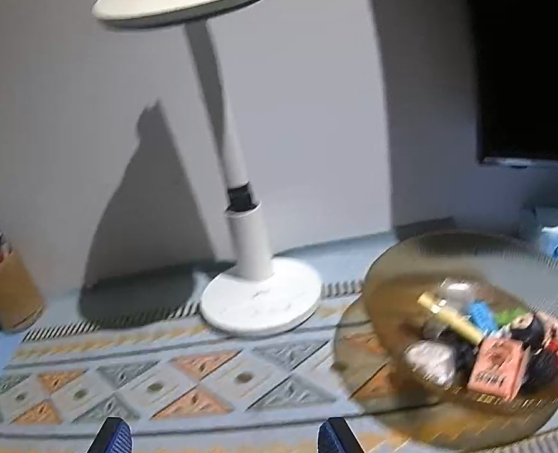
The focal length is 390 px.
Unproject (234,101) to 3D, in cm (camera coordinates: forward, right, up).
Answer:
(48.7, -5.2, 16.6)

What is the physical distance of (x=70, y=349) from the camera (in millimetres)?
454

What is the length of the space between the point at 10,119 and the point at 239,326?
45.7 centimetres

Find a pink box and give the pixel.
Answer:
[494,370]

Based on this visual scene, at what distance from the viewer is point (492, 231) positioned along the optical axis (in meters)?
0.569

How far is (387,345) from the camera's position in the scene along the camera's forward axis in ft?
0.981

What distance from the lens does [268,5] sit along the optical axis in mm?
436

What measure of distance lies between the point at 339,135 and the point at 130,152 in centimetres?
28.3

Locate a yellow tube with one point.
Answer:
(450, 317)

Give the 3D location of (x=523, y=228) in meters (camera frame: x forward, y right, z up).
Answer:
(0.547, 0.403, 0.023)

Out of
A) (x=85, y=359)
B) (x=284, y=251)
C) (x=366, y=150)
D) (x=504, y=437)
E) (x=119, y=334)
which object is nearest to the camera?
(x=504, y=437)

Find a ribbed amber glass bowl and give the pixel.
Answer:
(404, 271)

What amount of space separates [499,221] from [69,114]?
66.3 cm

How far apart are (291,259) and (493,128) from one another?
0.339 m

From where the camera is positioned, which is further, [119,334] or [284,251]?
[284,251]

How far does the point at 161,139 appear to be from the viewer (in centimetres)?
50.3

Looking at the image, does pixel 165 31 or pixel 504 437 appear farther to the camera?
pixel 165 31

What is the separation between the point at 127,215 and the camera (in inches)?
21.46

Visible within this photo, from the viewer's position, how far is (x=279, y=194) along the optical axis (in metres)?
0.541

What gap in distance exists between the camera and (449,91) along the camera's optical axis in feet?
1.583
